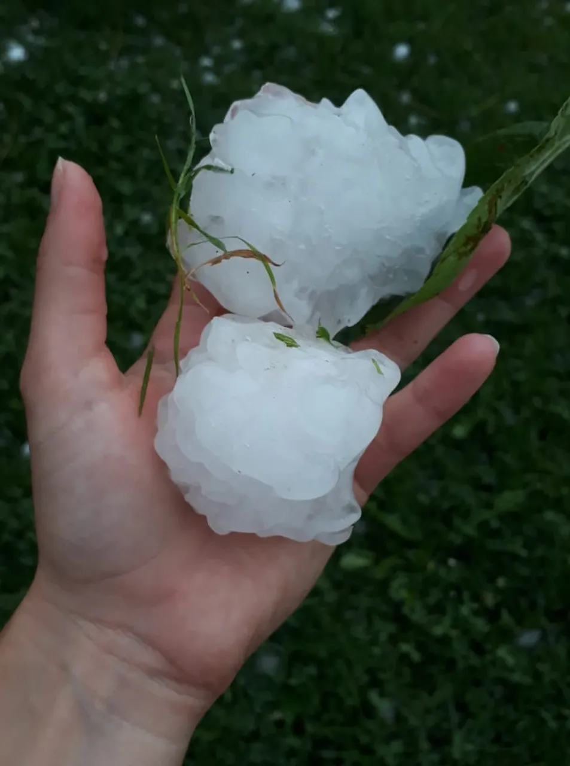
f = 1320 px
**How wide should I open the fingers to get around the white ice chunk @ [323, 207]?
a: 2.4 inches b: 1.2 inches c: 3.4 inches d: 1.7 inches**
c

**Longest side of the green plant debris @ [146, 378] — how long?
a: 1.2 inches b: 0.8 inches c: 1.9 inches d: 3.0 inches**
b

